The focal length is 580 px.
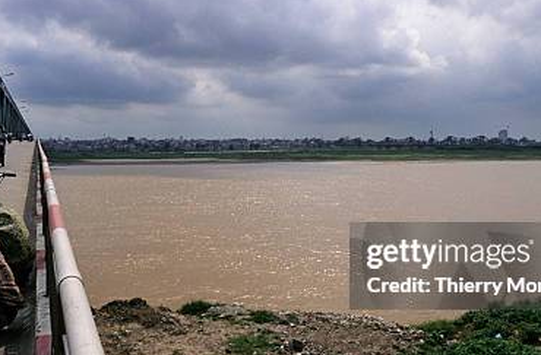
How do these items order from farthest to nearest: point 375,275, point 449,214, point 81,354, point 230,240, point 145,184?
point 145,184
point 449,214
point 230,240
point 375,275
point 81,354

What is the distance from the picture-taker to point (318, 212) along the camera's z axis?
37.9 meters

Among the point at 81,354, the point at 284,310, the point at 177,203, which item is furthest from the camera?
the point at 177,203

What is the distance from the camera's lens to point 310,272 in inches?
815

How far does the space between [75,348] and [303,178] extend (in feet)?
232

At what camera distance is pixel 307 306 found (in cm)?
1672

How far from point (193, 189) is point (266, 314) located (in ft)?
140

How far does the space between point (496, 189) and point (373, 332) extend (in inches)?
1891

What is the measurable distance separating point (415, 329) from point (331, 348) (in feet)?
9.40

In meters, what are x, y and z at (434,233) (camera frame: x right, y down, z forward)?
(8.46, 2.86, 29.85)

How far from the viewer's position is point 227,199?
4677cm

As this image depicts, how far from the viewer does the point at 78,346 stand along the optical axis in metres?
2.18

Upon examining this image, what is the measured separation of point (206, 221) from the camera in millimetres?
33502

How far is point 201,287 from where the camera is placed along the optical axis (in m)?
18.7

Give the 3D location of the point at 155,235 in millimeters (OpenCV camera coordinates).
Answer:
(-5517, 2814, 27860)

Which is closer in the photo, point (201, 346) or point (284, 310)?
point (201, 346)

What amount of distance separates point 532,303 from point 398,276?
4.93 m

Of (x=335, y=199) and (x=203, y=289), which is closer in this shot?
(x=203, y=289)

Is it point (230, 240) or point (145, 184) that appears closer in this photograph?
point (230, 240)

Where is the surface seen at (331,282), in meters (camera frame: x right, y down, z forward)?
(2.03, 3.52, 19.39)

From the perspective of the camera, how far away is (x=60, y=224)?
452cm

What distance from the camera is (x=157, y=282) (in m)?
19.1

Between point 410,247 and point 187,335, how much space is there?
49.0 ft
